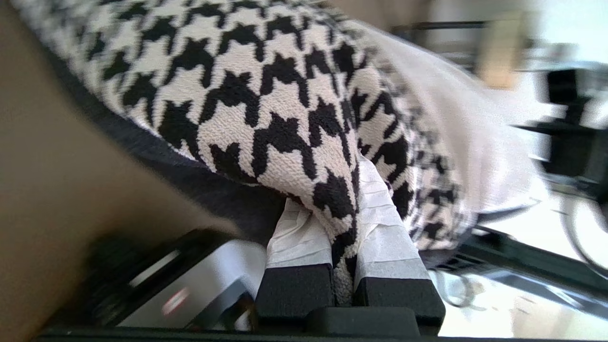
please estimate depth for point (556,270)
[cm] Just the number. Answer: 45.2
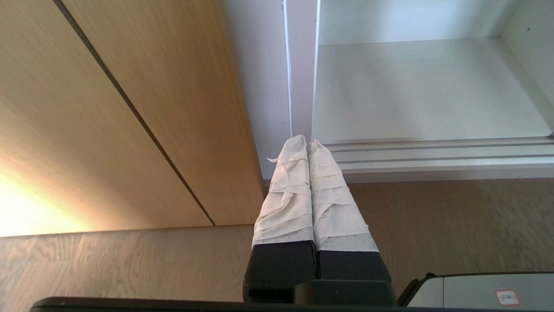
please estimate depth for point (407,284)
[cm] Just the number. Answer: 64.9
